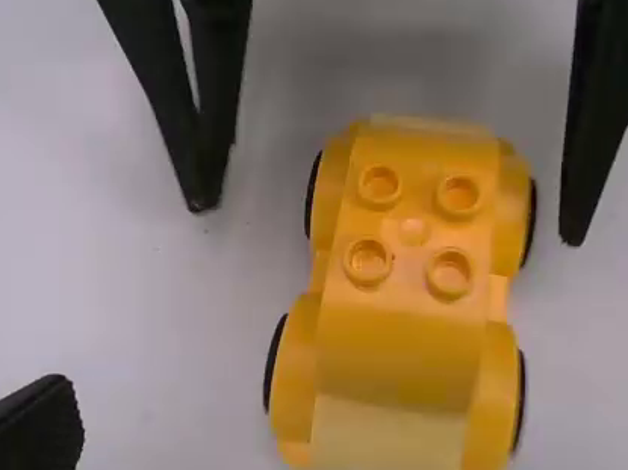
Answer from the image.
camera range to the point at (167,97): 14.6 cm.
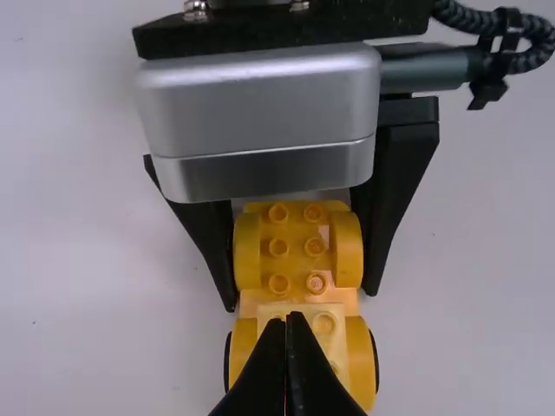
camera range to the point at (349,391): 12.5 cm.
